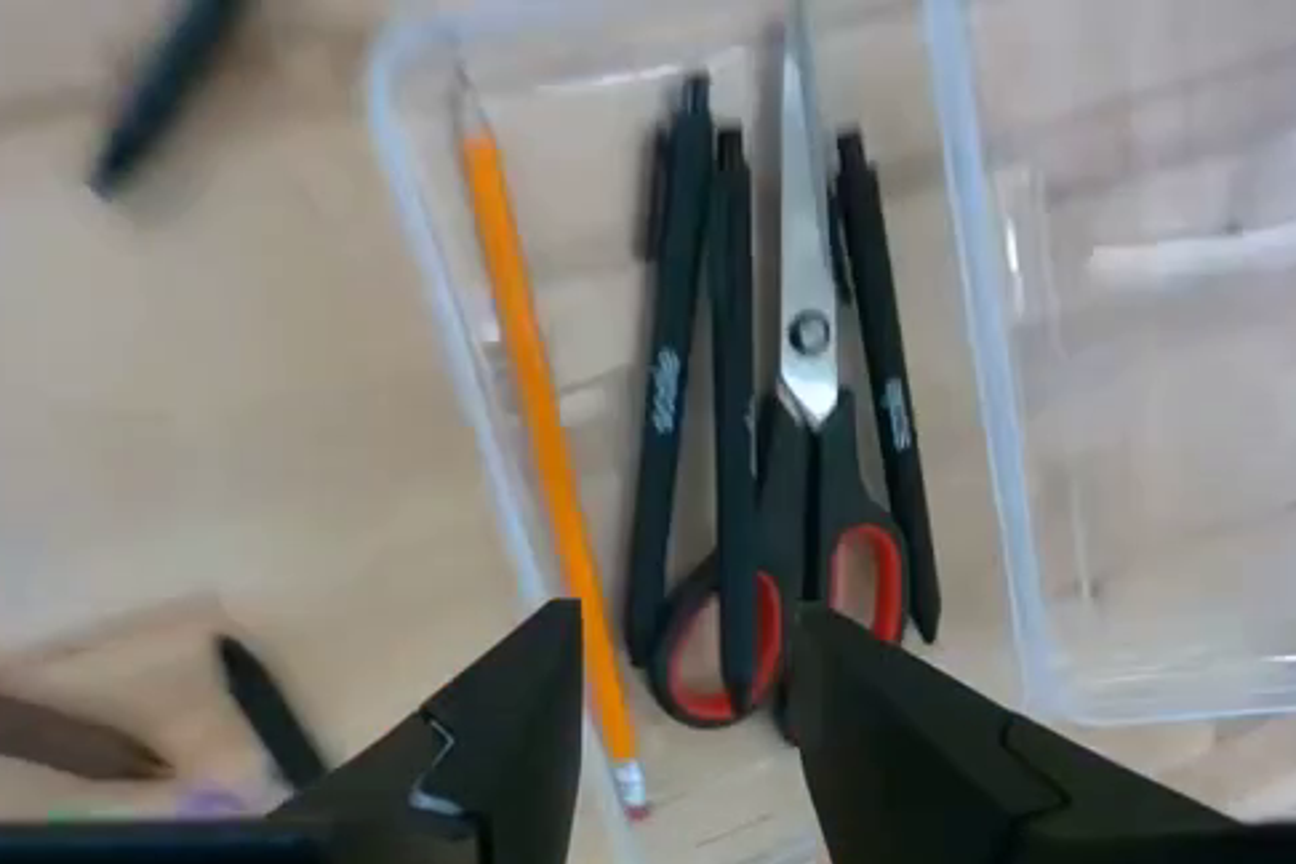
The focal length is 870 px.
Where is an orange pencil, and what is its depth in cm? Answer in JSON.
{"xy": [492, 209], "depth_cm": 19.5}
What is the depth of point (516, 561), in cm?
22.1
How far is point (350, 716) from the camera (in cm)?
21.6
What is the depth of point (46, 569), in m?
0.186
